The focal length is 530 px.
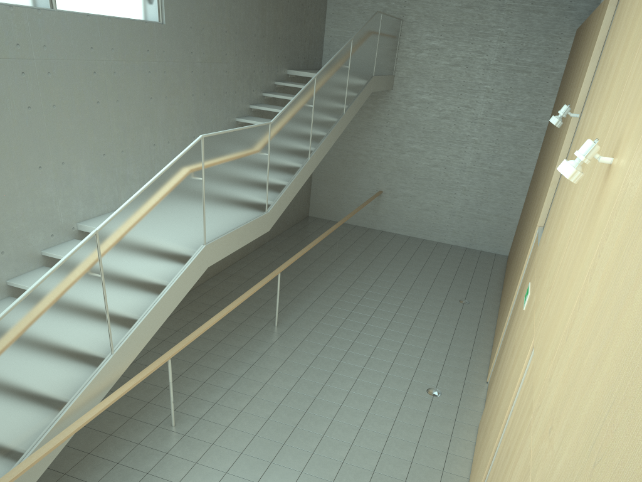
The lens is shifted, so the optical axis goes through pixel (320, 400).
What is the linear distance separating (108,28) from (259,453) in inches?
182

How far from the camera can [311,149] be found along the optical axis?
7.54m

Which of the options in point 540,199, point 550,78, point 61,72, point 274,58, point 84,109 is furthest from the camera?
point 550,78

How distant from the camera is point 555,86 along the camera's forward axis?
9.93m

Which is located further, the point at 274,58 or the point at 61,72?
the point at 274,58

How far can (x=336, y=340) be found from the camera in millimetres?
7551

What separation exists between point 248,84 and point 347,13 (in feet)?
12.0

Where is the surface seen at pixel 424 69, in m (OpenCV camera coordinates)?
(2.04, -6.50, 10.49)

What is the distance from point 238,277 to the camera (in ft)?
30.0

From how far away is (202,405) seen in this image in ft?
19.4

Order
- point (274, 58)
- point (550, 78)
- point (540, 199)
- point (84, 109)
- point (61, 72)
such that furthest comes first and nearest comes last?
1. point (550, 78)
2. point (274, 58)
3. point (540, 199)
4. point (84, 109)
5. point (61, 72)

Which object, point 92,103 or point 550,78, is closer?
point 92,103

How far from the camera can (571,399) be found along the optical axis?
1.91 meters

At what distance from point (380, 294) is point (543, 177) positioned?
9.92 ft

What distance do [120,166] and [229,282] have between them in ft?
9.64

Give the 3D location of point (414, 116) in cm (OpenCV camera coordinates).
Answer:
(192, -584, 1096)

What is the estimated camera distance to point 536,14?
951 cm

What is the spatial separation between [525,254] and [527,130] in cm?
553

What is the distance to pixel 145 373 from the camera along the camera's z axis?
4783 mm

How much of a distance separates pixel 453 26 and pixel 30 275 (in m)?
9.18

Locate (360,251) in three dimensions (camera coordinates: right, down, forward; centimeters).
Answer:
(80, -304, 1091)

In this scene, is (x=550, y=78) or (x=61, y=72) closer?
(x=61, y=72)

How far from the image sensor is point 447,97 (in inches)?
417
